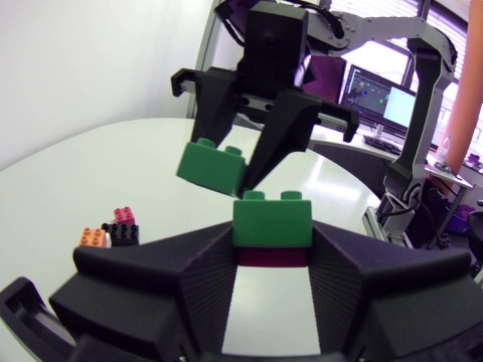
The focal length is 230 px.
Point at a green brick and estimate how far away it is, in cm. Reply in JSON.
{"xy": [274, 218], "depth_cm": 9.1}
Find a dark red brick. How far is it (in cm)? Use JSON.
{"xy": [274, 258], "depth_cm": 9.4}
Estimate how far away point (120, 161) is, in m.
0.48
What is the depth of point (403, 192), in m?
0.39
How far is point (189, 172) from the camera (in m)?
0.12
